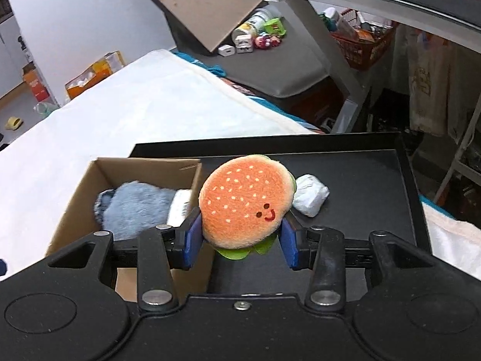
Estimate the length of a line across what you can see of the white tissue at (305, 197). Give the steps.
Physical size ≈ 4.2 cm
Opposite edges: (298, 210), (317, 178)
Size in pixels = √((317 - 298)² + (210 - 178)²) = 37 px
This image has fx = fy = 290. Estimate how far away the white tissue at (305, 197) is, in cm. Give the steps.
Distance from the camera = focal length · physical size / size in pixels = 290 · 4.2 / 37 = 32.9 cm
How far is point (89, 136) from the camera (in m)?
0.519
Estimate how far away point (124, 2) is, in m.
1.326
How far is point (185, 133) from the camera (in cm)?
46.5
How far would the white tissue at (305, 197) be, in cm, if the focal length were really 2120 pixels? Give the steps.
Distance from the camera = focal length · physical size / size in pixels = 2120 · 4.2 / 37 = 240.6 cm
